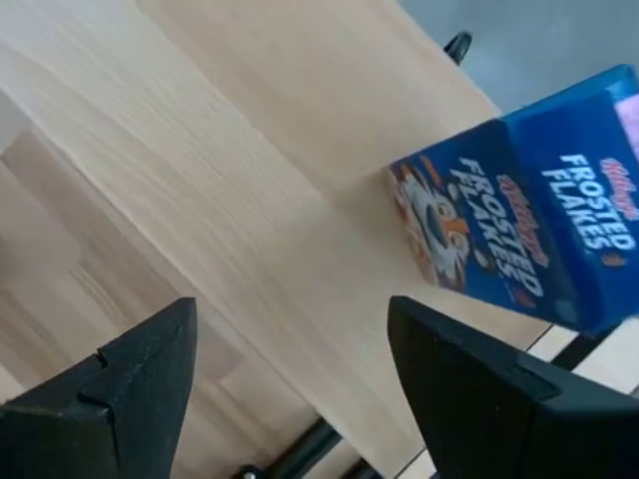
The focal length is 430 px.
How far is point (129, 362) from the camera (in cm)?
7.1
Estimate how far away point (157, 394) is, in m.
0.078
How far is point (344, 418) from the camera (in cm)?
25.1
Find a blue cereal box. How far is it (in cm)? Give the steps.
Location: (534, 200)
Endpoints: (504, 117), (595, 332)
Size in the image = √((595 - 504)² + (332 - 117)²) = 233 px
Real size ≈ 7.0 cm
Depth = focal length · real size / size in the image = 430 · 7.0 / 233 = 12.9 cm
